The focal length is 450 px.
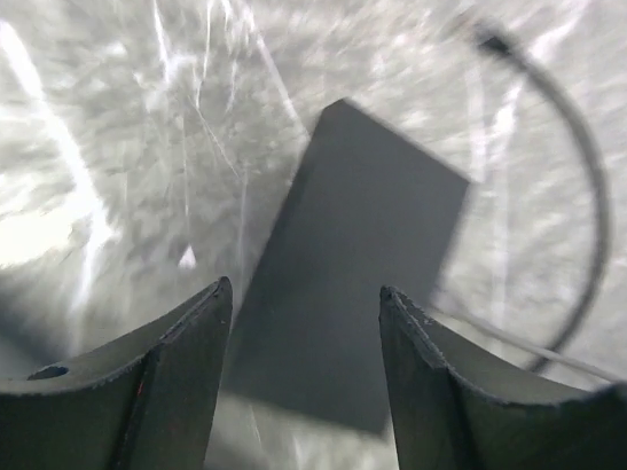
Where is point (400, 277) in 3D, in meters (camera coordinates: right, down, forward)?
(0.048, 0.024, 0.246)

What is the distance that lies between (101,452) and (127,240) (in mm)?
161

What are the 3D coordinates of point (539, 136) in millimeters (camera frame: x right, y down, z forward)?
(165, -72, 323)

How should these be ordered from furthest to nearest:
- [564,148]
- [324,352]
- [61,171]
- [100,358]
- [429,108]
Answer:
[564,148]
[429,108]
[324,352]
[61,171]
[100,358]

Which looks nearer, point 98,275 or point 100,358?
point 100,358

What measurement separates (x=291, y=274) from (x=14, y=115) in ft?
0.459

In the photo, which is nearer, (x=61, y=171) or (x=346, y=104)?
(x=61, y=171)

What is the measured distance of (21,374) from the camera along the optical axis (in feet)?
0.530

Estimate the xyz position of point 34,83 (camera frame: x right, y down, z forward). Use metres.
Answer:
(-0.121, -0.066, 0.197)

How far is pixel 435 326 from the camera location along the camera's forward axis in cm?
10.5

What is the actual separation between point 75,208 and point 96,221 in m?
0.011

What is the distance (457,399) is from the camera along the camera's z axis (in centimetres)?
6.5

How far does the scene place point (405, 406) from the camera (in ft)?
0.341

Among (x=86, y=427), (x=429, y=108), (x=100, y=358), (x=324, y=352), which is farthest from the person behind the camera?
(x=429, y=108)

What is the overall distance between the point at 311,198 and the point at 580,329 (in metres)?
0.260

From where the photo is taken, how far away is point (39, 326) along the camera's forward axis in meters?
0.198

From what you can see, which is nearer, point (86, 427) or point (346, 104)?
point (86, 427)

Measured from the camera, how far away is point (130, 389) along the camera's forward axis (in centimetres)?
7.4

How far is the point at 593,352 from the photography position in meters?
0.352

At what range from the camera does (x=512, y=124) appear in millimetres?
313

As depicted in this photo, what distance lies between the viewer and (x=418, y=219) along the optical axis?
25.1 centimetres

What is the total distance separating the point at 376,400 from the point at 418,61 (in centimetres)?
20.5

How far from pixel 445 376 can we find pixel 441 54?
26.0cm
